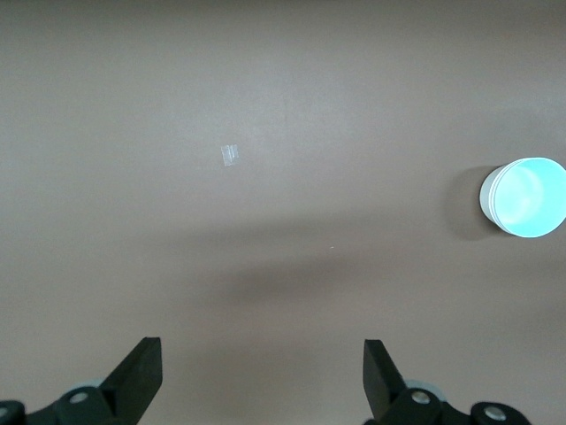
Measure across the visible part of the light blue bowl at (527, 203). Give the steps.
Physical span ≈ 12.0 cm
Opposite edges: (527, 158), (527, 236)
Apparent span = 236 − 158 = 78 px
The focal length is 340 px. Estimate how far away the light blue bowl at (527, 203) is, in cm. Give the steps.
Depth = focal length × physical span / apparent span = 340 × 12.0 / 78 = 52.3 cm
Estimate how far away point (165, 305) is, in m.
0.560
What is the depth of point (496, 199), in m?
0.512
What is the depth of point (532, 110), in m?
0.536
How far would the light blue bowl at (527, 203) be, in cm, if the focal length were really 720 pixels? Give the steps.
Depth = focal length × physical span / apparent span = 720 × 12.0 / 78 = 110.8 cm
